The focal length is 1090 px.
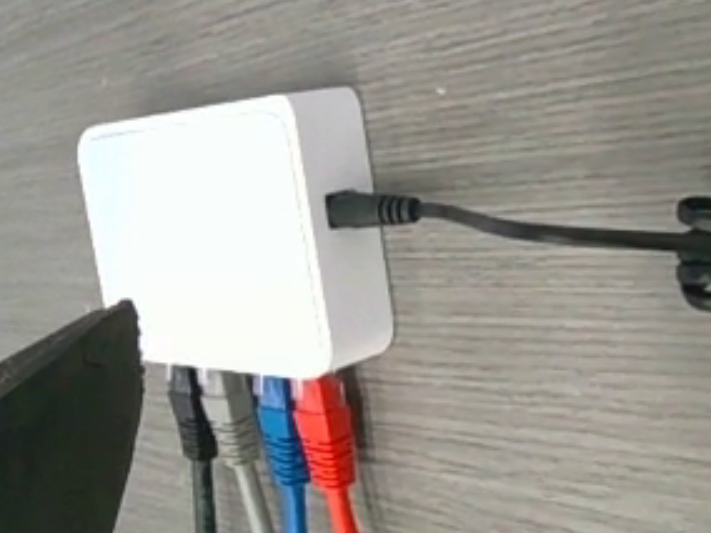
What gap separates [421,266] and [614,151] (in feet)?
0.212

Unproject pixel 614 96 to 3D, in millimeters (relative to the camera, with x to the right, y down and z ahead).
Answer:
(52, -34, 213)

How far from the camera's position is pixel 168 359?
0.314 m

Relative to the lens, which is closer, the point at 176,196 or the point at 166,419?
the point at 176,196

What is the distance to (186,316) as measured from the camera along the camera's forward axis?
30.2 cm

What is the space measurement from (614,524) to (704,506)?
2.5 cm

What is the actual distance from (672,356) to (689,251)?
3.2 centimetres

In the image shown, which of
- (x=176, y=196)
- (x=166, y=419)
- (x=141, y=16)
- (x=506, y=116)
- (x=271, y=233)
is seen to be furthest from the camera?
(x=166, y=419)

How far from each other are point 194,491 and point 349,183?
0.127 metres

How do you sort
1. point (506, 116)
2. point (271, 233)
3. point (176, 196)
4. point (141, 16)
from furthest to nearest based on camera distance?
point (141, 16), point (176, 196), point (271, 233), point (506, 116)

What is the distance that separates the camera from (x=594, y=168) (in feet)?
0.722

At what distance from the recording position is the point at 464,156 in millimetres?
246

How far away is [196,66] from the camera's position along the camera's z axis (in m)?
0.314

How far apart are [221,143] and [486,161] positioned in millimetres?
71

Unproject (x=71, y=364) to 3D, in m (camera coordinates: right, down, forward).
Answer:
(-0.033, 0.011, 0.129)

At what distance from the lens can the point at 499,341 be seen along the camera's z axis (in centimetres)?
25.0

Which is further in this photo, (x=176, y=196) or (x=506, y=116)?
(x=176, y=196)

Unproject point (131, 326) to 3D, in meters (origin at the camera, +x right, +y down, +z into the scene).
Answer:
(-0.030, 0.008, 0.150)

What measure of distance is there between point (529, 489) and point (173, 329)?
0.112 meters

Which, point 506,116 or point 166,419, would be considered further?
point 166,419

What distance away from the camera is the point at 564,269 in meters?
0.232

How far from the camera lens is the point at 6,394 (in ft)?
0.373

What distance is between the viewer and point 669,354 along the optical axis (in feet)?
0.711
